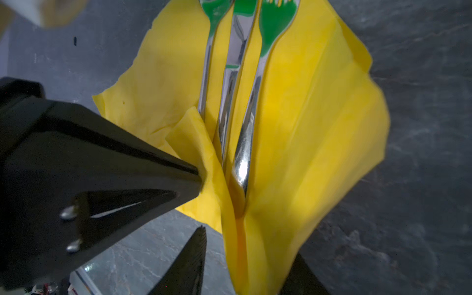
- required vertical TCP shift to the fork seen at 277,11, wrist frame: up: 108 mm
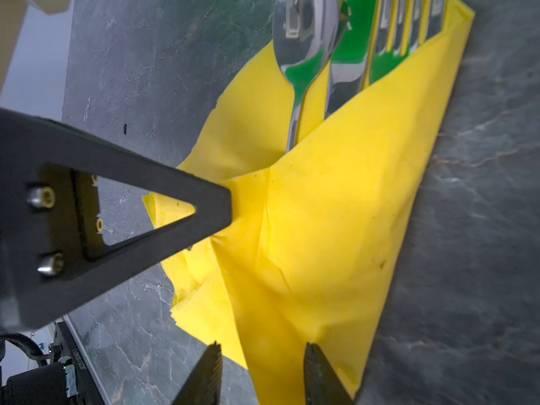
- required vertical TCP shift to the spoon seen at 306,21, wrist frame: up: 109 mm
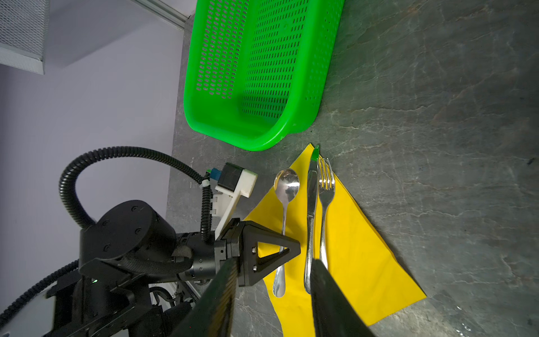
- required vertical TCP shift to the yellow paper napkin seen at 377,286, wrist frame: down: 116 mm
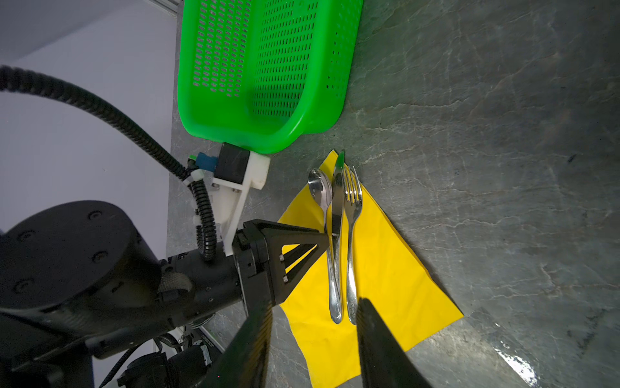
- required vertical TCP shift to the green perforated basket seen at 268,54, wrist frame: up: 107 mm
